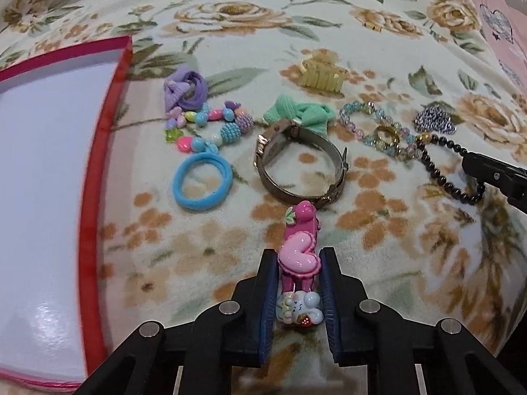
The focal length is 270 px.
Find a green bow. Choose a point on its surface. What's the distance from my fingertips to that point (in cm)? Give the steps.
Where the fingertips would meet: at (297, 257), depth ~ 13.1 cm
Green bow: at (299, 113), depth ~ 19.1 cm
Ahead = object depth - fingertip depth = 19.1 - 13.1 = 6.0 cm
Right of the fingertips ~ 0.1 cm
Down from the fingertips ~ -8.8 cm
Distance = sqrt(ahead**2 + right**2 + down**2) = sqrt(6.0**2 + 0.1**2 + (-8.8)**2) = 10.7 cm
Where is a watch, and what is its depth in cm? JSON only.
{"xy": [301, 165], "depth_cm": 17.2}
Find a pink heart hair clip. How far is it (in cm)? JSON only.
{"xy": [300, 260], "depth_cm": 11.4}
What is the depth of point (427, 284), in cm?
14.1
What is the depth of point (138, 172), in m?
0.15
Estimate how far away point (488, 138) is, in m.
0.25
